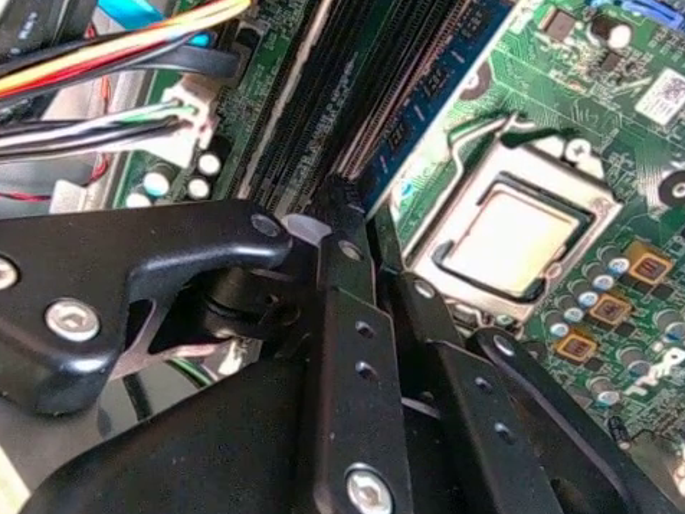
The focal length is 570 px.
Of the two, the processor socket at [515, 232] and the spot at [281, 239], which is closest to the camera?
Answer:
The spot at [281, 239].
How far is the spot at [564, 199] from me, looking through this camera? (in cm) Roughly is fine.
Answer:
18 cm.
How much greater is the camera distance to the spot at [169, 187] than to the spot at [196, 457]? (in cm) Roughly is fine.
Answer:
11 cm.
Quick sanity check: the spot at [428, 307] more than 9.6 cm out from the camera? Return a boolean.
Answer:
True
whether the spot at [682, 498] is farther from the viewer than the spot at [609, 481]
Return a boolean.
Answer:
True
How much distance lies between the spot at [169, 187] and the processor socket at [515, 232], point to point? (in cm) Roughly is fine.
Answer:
11 cm.
